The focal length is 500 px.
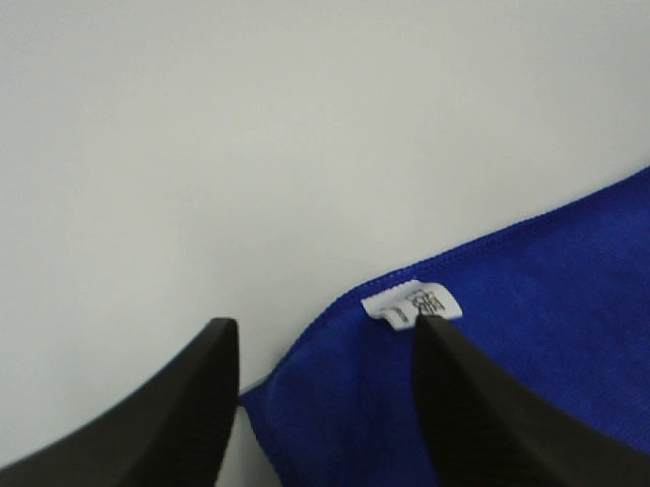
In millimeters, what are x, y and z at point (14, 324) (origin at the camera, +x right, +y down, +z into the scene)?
(-131, 44, 215)

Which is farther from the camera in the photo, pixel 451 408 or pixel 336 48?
pixel 336 48

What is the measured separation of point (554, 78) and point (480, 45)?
0.049 m

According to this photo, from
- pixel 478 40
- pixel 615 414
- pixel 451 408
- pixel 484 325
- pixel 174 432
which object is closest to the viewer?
pixel 174 432

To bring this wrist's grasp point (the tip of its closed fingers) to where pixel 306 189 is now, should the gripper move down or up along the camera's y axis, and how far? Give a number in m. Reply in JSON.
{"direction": "up", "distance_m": 0.048}

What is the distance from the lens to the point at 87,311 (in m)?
0.216

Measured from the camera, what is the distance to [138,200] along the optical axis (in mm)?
252

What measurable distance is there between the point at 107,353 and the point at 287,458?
0.280 ft

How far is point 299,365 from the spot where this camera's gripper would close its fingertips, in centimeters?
7.6

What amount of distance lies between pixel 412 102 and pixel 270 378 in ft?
0.547

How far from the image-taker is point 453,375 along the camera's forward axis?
9.2cm

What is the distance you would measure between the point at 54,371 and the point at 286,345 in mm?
93

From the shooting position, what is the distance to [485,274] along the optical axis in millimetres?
212

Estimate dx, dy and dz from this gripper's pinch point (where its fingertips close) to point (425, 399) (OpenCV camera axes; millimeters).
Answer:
(22, 7, -11)

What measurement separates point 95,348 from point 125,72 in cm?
18.7

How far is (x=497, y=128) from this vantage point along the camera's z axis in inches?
10.22

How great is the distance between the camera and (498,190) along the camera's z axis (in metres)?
0.235

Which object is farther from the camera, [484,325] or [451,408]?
[484,325]

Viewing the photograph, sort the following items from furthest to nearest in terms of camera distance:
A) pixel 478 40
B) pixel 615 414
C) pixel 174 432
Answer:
1. pixel 478 40
2. pixel 615 414
3. pixel 174 432

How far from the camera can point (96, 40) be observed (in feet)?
1.124

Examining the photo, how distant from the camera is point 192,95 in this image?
298 mm

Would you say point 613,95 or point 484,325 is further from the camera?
point 613,95

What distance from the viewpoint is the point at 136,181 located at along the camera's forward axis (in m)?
0.260

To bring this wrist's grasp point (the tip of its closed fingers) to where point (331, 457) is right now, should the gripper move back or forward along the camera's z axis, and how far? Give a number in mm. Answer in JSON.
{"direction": "forward", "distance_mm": 52}

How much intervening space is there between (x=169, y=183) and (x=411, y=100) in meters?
0.138

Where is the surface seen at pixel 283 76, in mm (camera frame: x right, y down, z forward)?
(-24, -87, 302)

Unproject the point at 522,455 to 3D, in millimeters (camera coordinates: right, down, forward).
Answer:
(26, 30, 65)
